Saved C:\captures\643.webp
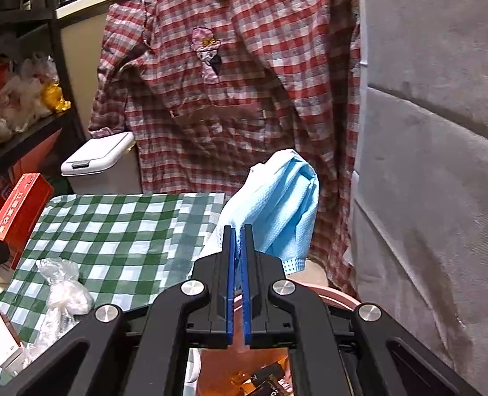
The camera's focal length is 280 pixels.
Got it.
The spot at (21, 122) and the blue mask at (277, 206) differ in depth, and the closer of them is the blue mask at (277, 206).
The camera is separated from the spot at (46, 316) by 28.0 cm.
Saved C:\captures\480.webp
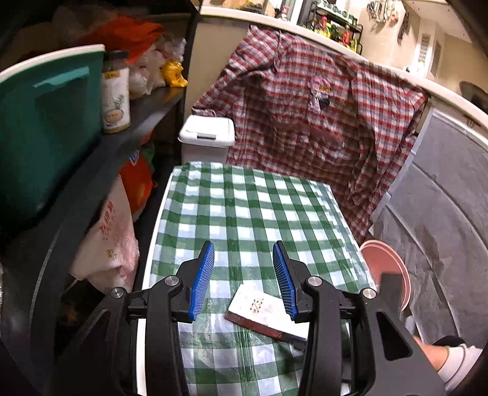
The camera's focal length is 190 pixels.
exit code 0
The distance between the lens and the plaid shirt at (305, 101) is 65.5 cm.
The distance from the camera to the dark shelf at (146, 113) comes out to 35.7 cm.
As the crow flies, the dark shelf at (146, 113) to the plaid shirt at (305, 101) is 59.1 cm.
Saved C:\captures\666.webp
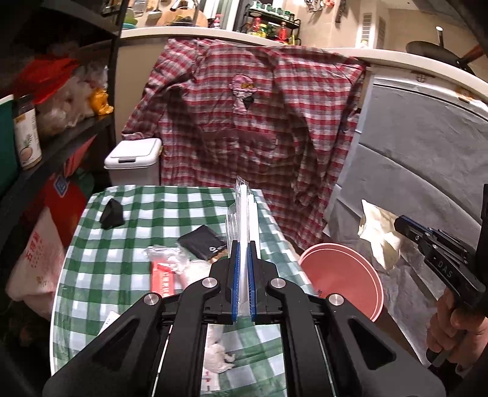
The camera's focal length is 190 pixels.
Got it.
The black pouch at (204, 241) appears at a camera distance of 35.3 cm.
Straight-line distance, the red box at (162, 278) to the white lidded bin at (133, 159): 44.1 cm.
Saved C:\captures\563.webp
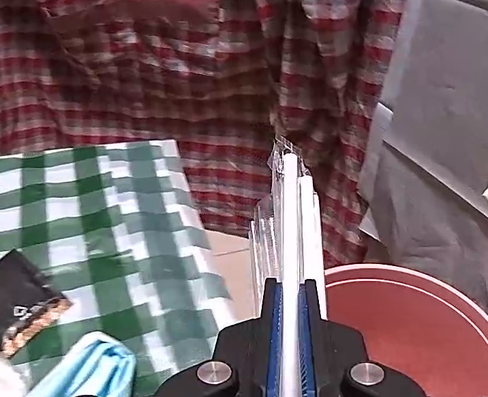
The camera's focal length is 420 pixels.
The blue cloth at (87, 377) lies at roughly 22.8 cm from the camera.
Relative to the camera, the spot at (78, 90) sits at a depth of 72.1 cm.
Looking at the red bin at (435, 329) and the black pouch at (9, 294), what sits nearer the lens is the black pouch.
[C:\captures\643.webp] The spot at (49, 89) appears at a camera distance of 71.4 cm.
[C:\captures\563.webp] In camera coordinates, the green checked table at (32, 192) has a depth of 38.7 cm.
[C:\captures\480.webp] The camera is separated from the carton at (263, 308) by 22.8 cm.
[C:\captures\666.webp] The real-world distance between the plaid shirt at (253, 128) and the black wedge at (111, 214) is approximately 54.3 cm.
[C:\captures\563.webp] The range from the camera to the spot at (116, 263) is 33.2 cm.
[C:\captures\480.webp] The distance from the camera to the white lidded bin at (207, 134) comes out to 59.8 cm.
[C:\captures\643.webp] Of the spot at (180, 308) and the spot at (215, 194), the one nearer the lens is the spot at (180, 308).
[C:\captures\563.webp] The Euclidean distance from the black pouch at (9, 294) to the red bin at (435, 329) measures 40.6 cm.
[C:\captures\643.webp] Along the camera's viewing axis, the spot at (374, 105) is 34.5 cm out.
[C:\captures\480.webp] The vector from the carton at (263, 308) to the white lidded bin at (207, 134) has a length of 54.2 cm.
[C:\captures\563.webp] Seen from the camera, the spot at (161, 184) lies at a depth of 42.1 cm.
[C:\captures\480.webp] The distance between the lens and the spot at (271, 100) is 67.0 cm.
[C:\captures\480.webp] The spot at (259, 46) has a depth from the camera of 54.3 cm.
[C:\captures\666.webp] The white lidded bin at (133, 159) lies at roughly 52.2 cm from the camera.
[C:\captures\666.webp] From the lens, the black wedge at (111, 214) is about 31.3 cm away.
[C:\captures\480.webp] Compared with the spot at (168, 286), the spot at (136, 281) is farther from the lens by 32.2 cm.
